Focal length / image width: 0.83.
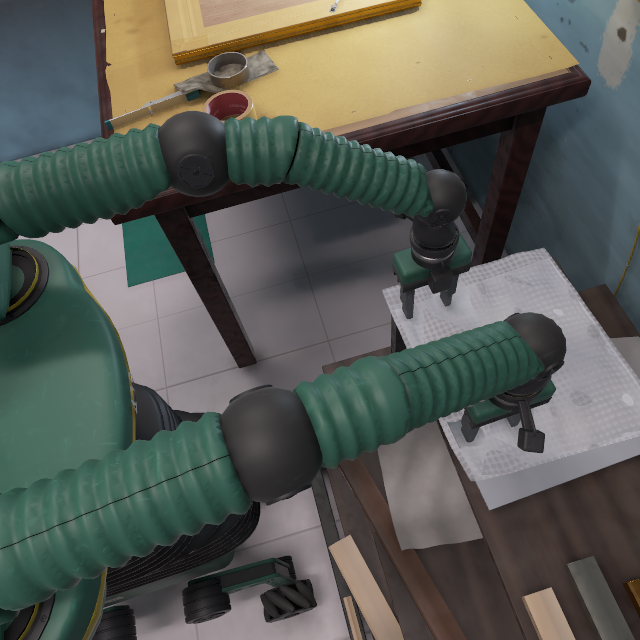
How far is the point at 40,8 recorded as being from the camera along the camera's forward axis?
1728mm

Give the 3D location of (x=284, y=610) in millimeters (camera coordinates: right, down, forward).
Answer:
(-78, 638, 1172)

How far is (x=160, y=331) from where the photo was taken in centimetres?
168.3

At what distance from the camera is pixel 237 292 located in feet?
5.667

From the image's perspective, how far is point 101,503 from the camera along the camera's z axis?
39.4 centimetres

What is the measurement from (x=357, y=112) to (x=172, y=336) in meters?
0.977

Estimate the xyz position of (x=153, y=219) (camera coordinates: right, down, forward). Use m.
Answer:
(-0.600, -0.362, 1.925)

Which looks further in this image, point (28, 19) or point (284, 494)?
point (28, 19)

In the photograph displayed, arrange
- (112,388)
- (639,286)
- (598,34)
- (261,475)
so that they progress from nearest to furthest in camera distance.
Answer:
(261,475)
(112,388)
(598,34)
(639,286)

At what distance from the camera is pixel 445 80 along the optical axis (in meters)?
0.986

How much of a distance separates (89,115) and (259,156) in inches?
71.17

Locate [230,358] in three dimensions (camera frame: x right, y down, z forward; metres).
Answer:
(-0.269, 0.116, 1.607)

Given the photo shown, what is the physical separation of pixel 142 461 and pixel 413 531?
0.693 m

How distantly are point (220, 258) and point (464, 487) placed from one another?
4.077 ft

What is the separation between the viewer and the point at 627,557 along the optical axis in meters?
0.720

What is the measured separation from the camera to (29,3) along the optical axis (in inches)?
67.26

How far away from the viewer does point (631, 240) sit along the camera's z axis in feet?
3.564

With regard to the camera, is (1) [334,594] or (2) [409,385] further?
(1) [334,594]

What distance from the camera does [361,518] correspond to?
122.3 centimetres

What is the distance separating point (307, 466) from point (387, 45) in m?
0.931

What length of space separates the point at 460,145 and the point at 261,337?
36.97 inches

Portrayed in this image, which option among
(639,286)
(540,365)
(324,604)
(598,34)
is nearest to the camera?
(540,365)

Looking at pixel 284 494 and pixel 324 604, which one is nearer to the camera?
pixel 284 494
